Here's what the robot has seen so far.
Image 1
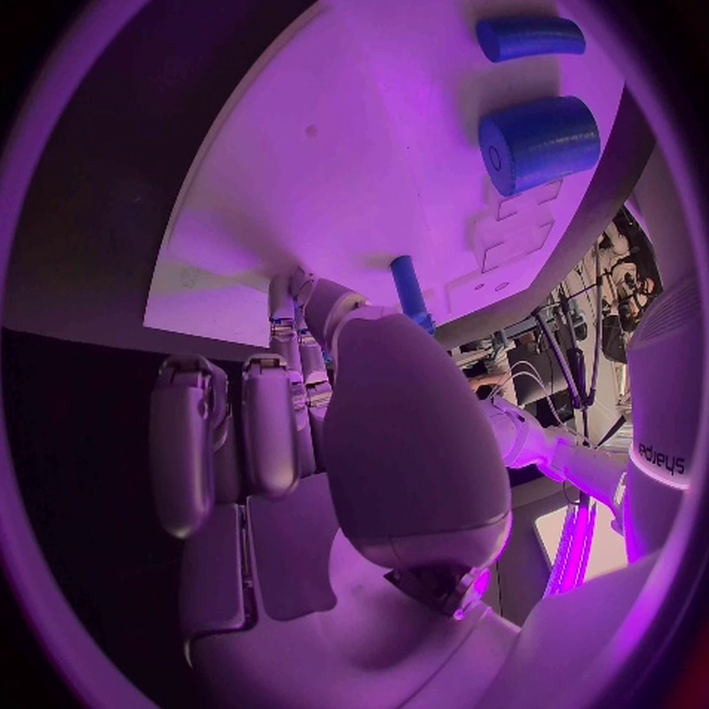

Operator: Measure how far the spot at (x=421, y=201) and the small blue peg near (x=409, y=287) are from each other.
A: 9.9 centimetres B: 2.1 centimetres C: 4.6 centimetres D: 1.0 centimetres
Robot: C
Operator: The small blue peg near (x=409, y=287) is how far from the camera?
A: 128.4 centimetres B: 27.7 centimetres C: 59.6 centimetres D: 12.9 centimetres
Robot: D
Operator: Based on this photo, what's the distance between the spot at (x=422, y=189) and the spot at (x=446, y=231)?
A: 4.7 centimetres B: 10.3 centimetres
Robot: A
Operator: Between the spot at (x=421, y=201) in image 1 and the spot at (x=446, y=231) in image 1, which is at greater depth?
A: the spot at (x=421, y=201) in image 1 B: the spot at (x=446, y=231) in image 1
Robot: B
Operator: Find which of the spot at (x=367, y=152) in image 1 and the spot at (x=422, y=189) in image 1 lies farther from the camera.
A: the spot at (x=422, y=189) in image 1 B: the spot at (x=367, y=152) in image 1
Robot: A
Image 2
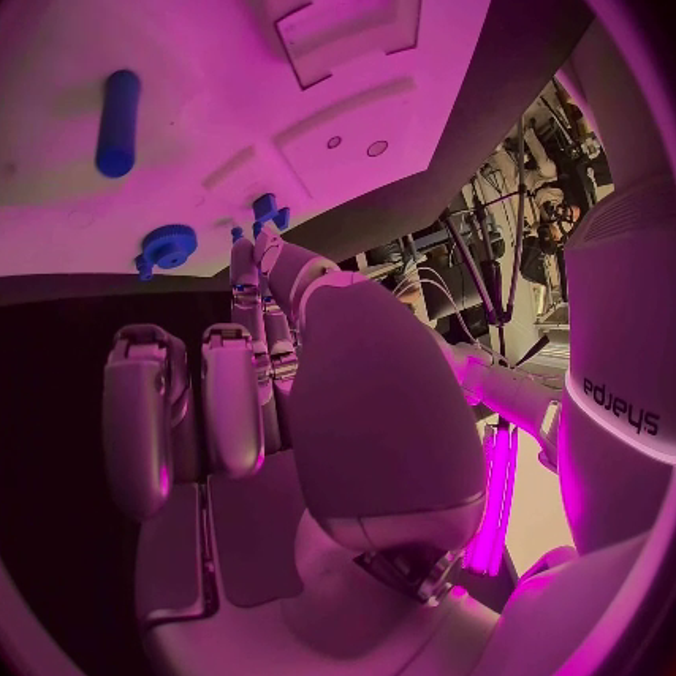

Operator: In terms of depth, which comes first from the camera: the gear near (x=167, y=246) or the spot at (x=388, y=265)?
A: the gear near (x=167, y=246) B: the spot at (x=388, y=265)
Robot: A
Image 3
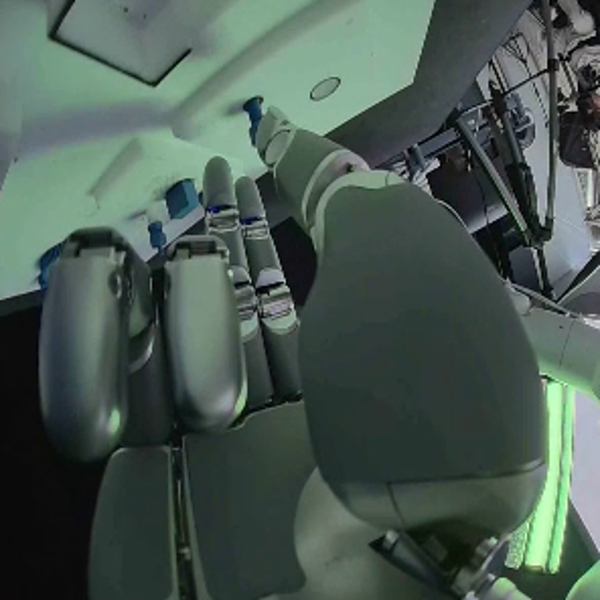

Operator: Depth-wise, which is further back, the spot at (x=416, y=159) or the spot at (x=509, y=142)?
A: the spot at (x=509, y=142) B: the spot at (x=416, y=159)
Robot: B
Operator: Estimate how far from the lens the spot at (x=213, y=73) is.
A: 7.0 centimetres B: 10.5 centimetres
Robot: B
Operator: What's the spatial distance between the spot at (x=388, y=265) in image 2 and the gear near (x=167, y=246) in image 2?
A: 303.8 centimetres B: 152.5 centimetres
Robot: B
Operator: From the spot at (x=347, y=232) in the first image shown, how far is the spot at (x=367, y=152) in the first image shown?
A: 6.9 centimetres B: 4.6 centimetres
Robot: B
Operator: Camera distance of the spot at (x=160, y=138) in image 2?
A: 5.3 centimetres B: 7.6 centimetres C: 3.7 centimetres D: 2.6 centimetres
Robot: B
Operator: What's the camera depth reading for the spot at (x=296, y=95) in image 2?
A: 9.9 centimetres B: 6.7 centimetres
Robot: A
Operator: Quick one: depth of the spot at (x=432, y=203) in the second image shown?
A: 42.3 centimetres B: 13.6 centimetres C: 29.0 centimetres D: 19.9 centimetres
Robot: A
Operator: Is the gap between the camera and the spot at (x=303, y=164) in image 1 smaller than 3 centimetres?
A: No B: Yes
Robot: A
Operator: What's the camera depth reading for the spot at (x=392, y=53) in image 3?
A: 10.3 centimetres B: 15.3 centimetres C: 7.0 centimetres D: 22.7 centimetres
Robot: B
